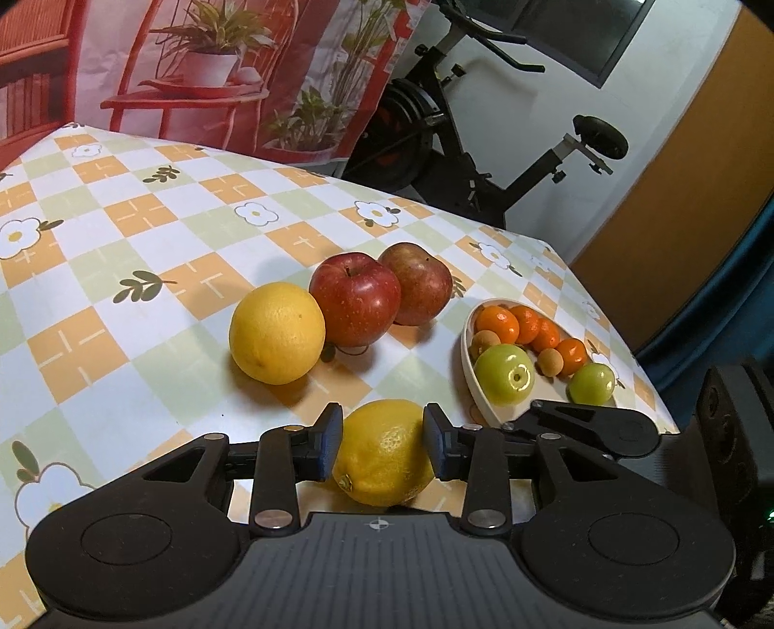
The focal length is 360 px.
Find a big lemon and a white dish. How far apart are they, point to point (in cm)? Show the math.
Big lemon: at (278, 324), depth: about 18.1 cm
White dish: at (546, 387), depth: about 31.8 cm
Offset across the image: about 22.0 cm
Depth offset = 31.8 - 18.1 = 13.7 cm
Straight-line distance = sqrt(offset across the image^2 + depth offset^2) = sqrt(22.0^2 + 13.7^2) = 25.9 cm
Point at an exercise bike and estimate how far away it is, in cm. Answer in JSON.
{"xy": [393, 156], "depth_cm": 129.9}
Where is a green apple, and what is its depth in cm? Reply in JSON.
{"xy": [503, 370], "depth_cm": 24.8}
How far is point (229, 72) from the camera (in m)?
0.633
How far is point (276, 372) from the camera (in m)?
0.186
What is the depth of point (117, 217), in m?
0.240
